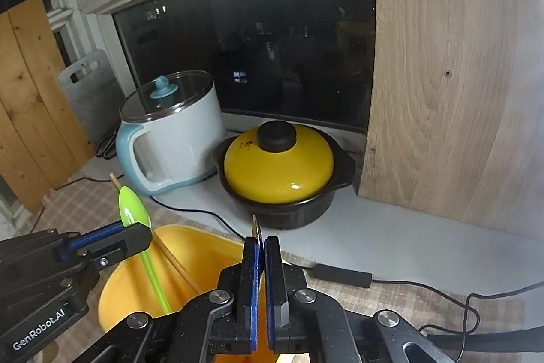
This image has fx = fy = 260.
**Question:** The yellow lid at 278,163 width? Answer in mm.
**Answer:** 143

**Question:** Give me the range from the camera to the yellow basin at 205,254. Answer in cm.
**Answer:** 20.9

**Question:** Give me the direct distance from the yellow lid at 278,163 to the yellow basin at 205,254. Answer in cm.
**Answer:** 14.6

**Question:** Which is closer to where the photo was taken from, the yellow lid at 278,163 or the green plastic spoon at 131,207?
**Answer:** green plastic spoon

